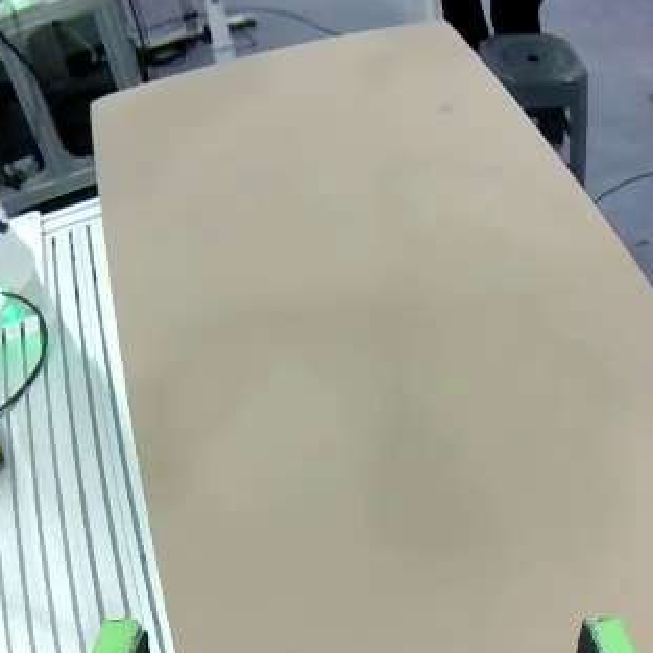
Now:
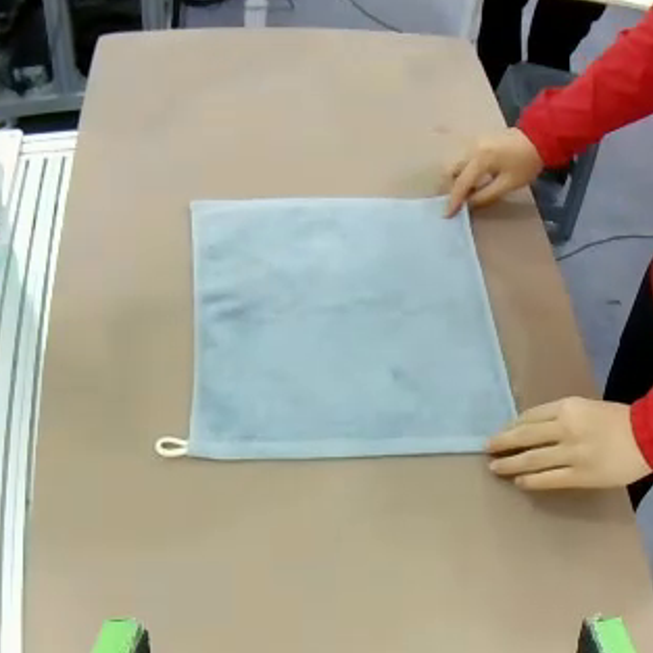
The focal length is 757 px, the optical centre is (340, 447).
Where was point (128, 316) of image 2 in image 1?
[200, 351]
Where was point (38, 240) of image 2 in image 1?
[86, 309]
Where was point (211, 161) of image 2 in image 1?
[238, 189]
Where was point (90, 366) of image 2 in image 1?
[177, 406]
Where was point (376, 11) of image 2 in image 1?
[335, 26]
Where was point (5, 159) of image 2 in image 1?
[30, 241]
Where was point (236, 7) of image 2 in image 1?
[201, 55]
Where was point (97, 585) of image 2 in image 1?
[239, 613]
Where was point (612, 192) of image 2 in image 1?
[610, 140]
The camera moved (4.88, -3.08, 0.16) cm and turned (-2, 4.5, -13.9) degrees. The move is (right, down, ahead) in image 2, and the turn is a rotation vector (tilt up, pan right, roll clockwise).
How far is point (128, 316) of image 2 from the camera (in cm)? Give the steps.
Same point in image 1: (200, 351)
Lens distortion: too large to triangulate
Estimated depth ≈ 78.4 cm
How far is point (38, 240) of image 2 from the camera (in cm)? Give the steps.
Same point in image 1: (86, 309)
Lens distortion: too large to triangulate
Estimated depth ≈ 99.5 cm
